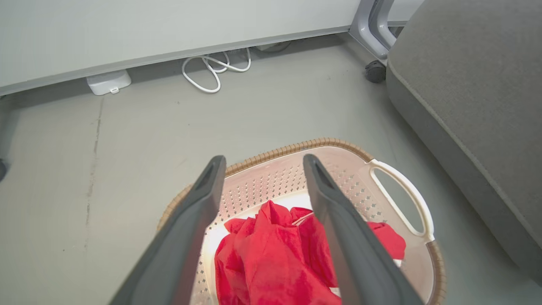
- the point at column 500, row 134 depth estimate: 29.4 cm.
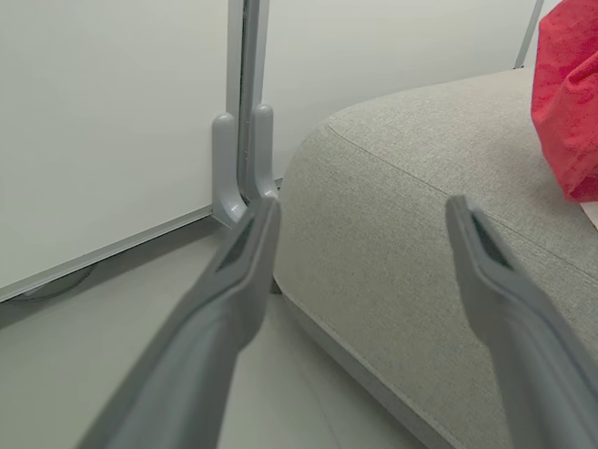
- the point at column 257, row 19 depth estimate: 66.1 cm.
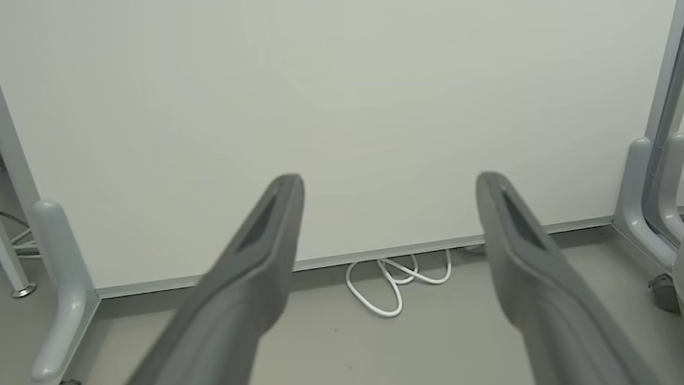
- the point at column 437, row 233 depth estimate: 81.7 cm.
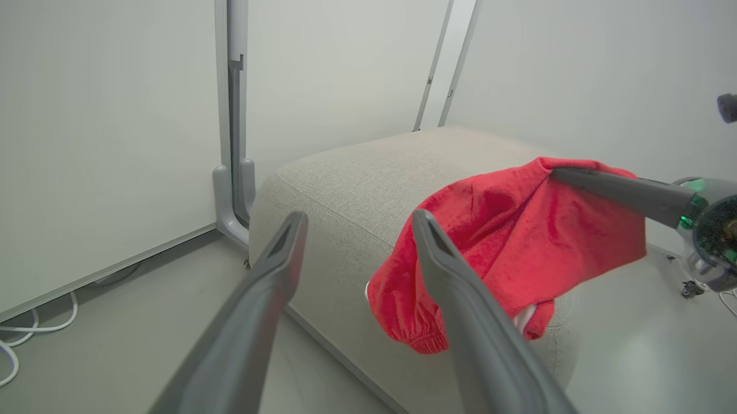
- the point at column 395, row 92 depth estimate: 123.4 cm.
